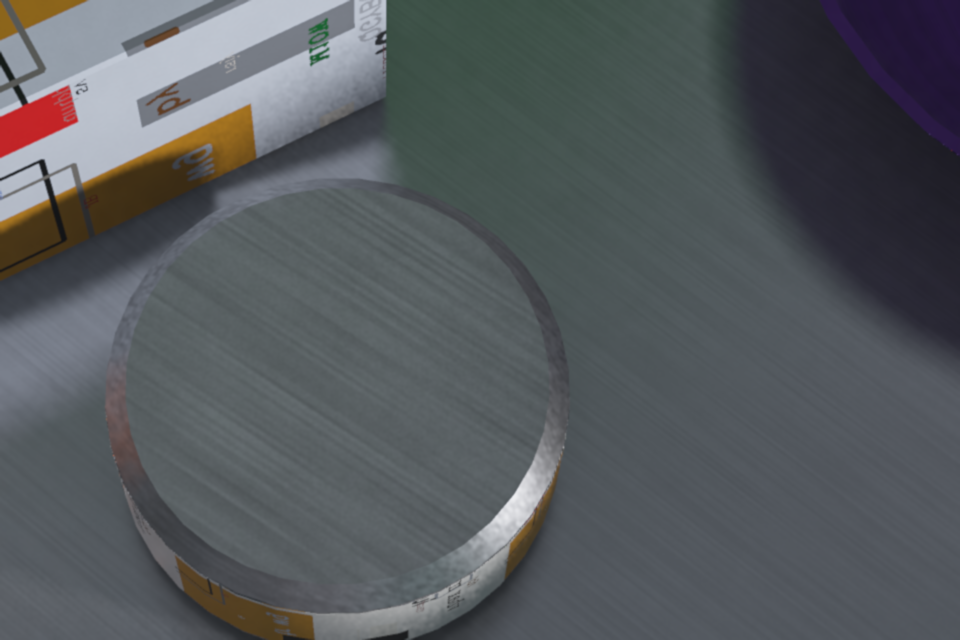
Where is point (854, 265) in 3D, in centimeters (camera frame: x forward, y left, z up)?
(50.2, -7.6, 1.1)

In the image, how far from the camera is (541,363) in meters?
0.45

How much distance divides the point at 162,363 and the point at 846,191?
0.15m

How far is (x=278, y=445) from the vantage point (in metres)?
0.45

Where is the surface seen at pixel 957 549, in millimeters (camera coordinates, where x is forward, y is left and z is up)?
(480, -92, -44)

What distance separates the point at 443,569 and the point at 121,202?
0.348 ft

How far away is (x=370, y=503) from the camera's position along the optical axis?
442mm

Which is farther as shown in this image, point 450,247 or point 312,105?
point 312,105

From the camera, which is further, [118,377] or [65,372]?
[65,372]

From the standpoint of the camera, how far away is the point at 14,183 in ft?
1.51

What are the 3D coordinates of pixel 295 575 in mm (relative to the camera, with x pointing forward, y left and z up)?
(437, 32, -45)

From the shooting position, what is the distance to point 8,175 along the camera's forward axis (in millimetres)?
457

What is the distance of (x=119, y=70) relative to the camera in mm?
445

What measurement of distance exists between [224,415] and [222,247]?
3.3 centimetres

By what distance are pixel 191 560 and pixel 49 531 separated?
0.05m

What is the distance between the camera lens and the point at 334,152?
19.97 inches

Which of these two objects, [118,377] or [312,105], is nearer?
[118,377]

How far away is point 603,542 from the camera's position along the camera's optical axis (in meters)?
0.48

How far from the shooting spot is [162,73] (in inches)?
17.87

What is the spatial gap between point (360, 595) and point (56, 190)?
0.329 feet

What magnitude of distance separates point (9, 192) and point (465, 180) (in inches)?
3.74
